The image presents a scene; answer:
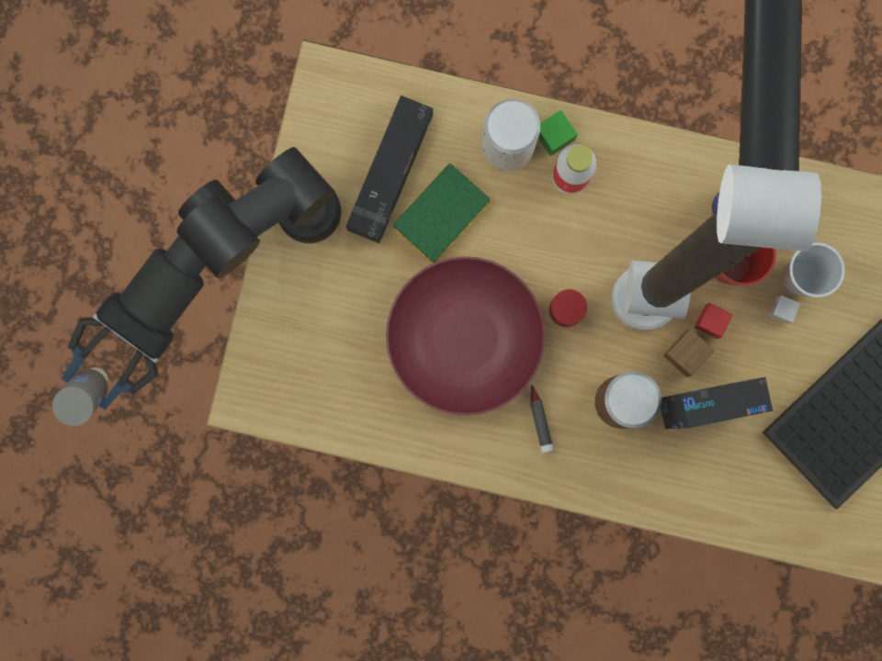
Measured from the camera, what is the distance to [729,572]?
274.9 centimetres

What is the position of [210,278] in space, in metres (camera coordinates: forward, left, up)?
(2.787, 0.431, 0.097)

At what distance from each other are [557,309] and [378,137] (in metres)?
0.32

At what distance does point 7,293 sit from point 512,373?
1313 millimetres

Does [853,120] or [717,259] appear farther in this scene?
[853,120]

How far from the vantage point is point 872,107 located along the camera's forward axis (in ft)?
9.23

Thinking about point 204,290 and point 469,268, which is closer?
point 469,268

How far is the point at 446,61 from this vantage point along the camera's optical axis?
2817 millimetres

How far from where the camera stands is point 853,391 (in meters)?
1.83

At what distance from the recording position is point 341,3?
9.269ft

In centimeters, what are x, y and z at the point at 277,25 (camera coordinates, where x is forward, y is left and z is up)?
(282.2, 31.0, 58.0)

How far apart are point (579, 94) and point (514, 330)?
1079 mm

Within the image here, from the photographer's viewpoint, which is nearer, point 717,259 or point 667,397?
point 717,259

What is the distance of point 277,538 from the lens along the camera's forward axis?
2.75 m

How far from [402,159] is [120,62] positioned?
1170 mm

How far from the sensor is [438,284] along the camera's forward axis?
1843 mm

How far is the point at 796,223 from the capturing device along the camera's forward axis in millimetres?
1131

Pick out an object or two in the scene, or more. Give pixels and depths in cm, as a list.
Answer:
- bottle (573, 169): 174.9 cm
- cylinder (568, 308): 181.8 cm
